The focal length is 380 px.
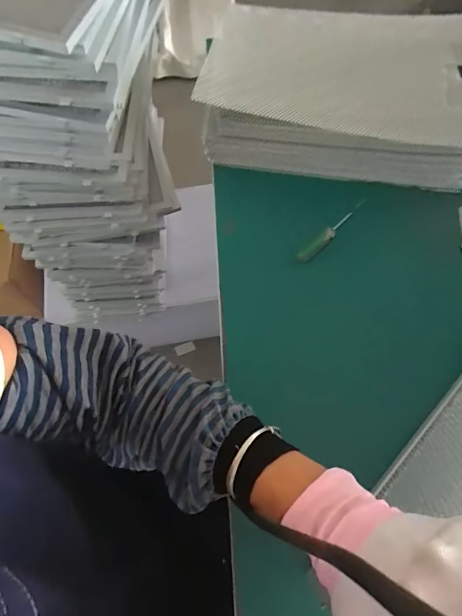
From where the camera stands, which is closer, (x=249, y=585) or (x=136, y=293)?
(x=249, y=585)

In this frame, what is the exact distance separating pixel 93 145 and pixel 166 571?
49.5 centimetres

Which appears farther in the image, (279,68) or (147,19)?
(279,68)

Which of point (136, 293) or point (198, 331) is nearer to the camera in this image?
point (136, 293)

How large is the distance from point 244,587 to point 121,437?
18.4cm

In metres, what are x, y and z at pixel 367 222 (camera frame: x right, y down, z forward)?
(0.180, -0.112, 0.505)

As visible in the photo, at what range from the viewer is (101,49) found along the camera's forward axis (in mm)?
350

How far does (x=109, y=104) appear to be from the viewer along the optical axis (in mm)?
383

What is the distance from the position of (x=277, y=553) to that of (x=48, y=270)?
0.665 meters

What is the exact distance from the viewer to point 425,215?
1.623ft

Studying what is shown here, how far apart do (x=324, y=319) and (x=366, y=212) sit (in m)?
0.164

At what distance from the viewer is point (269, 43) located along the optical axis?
501 millimetres

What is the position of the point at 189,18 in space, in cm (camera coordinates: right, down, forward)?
(-19.5, -133.3, 176.5)

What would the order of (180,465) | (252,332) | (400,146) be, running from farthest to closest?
(252,332) > (400,146) > (180,465)

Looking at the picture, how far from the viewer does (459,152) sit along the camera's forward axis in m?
0.470

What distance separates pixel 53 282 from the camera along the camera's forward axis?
79.6 cm

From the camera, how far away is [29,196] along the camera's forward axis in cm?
52.3

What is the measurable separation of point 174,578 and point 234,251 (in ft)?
1.366

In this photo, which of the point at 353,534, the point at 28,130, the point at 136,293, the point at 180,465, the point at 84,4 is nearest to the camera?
the point at 353,534

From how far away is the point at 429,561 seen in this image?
0.533ft

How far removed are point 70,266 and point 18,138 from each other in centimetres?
33.2

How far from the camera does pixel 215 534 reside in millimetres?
425

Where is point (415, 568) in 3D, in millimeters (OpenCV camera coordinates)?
(79, 113, 161)
